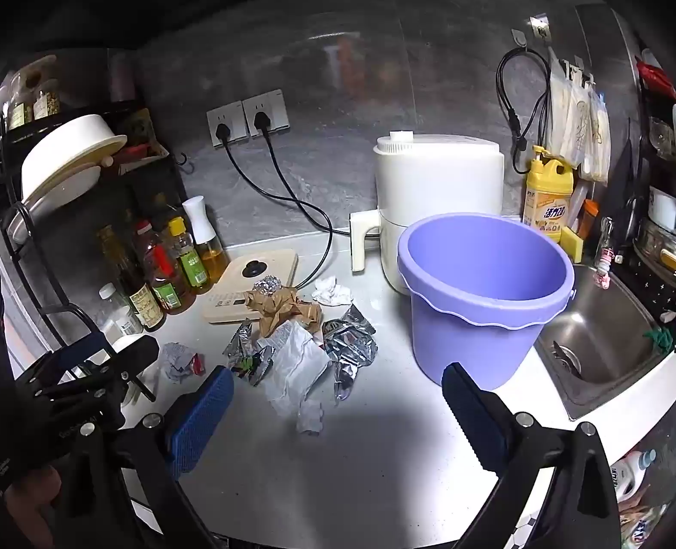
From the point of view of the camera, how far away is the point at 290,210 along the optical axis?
1.922 ft

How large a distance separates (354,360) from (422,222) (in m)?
0.191

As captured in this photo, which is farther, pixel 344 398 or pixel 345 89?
pixel 345 89

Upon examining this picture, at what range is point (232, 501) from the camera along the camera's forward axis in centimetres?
19.1

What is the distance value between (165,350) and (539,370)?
0.538 meters

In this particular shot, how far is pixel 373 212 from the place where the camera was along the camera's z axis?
44.5 centimetres

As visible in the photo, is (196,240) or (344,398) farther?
(196,240)

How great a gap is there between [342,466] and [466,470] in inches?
5.32

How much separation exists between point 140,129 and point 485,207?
0.713m

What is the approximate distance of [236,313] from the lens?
44.0 cm

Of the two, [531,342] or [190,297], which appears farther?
[190,297]

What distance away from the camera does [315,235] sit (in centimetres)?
60.9

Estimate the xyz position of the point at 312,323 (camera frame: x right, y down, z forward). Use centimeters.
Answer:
(-3.9, 7.4, 39.1)

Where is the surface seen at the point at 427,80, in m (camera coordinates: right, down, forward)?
(0.184, -0.405, 0.413)

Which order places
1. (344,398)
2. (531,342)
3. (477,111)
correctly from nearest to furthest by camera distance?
(531,342)
(344,398)
(477,111)

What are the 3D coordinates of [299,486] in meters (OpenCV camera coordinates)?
(-0.041, 0.222, 0.209)

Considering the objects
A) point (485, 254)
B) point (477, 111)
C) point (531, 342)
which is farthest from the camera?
point (477, 111)

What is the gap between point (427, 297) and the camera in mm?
211

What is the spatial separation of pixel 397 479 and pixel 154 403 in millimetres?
370

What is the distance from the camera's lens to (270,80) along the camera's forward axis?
0.419 metres

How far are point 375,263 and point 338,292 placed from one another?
0.122 metres

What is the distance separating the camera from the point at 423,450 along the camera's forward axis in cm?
22.7

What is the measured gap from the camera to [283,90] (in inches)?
17.06
